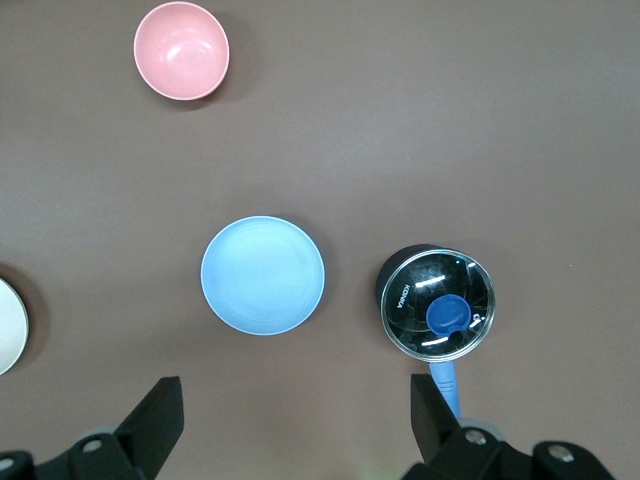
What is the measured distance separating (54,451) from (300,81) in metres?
0.777

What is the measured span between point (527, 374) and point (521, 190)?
12.83 inches

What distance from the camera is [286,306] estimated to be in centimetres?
65.3

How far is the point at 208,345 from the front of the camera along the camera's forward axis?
2.189ft

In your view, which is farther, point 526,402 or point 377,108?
point 526,402

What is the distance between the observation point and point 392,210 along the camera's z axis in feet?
2.104

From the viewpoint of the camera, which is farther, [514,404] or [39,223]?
[514,404]

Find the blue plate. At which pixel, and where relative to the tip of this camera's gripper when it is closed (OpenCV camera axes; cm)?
(264, 275), offset (-8.6, -0.3, 48.5)

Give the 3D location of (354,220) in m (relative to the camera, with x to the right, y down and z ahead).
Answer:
(0.053, -0.035, 0.643)

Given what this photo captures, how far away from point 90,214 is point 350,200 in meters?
0.431

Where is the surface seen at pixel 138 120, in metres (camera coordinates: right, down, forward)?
(-0.295, -0.194, 0.617)

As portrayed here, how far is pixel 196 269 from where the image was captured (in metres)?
0.651

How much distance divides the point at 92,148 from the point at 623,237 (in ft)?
2.938

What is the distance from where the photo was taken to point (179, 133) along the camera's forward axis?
62.1cm

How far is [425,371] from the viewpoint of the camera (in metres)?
0.680

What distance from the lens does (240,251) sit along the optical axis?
0.642 metres

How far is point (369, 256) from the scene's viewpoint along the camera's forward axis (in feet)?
2.138
